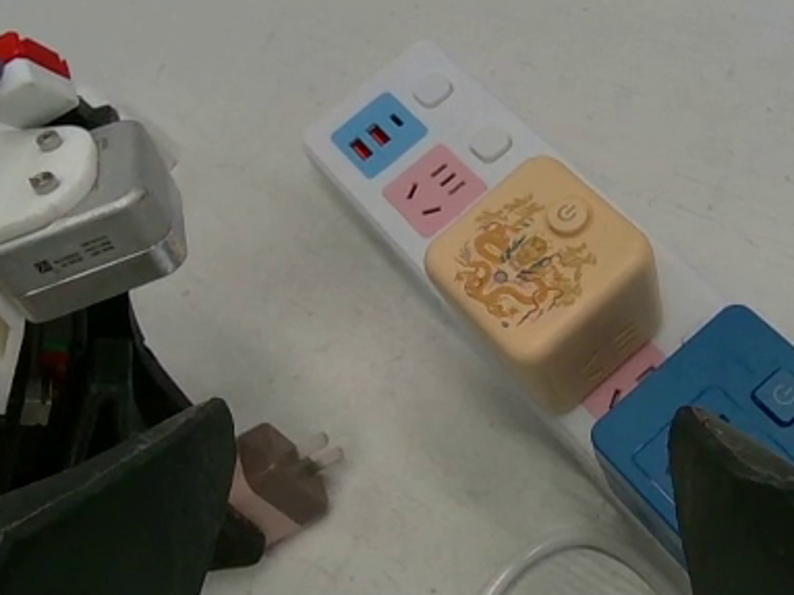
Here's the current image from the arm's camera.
How far should I advance the hand so its fingertips are level with the white power strip? [inches]
8.8
sideways move needed to align with the smooth beige cube? [inches]
right 1.1
How far ahead along the tool axis is the smooth beige cube from the TCP? [inches]
3.4
Need the left-right offset of the white power strip wrt the fingertips. [inches]
left 0.9
